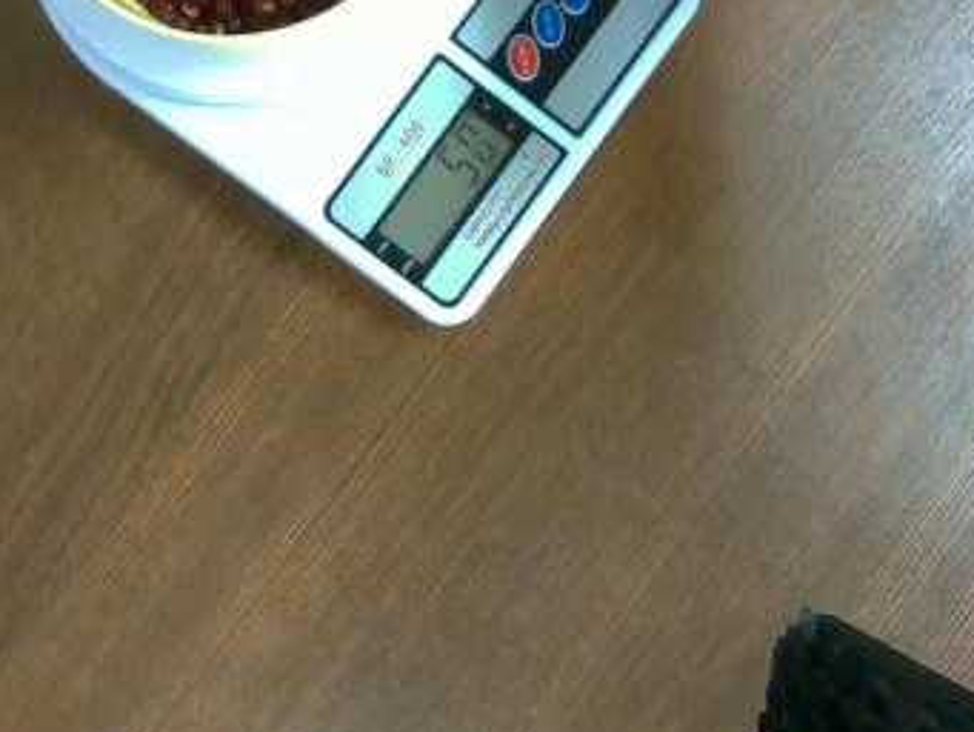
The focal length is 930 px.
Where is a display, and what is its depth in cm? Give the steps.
Location: (458, 170)
Endpoints: (402, 247), (492, 125)
Size in the image = √((492 − 402)² + (247 − 125)²) = 152 px
True size ≈ 5.1 cm
Depth = focal length × true size ÷ size in the image = 930 × 5.1 ÷ 152 = 31.2 cm
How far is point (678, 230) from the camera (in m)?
0.328
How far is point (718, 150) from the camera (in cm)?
33.0
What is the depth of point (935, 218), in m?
0.326
